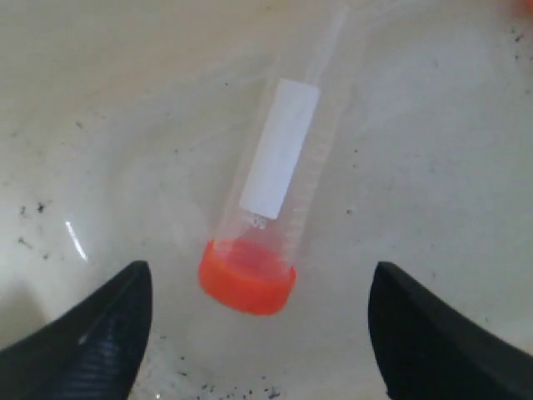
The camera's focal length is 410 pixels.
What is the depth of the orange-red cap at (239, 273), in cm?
14.0
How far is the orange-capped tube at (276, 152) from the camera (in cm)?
15.9
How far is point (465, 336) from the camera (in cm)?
8.1
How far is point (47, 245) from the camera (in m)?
0.159
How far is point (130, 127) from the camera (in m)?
0.159
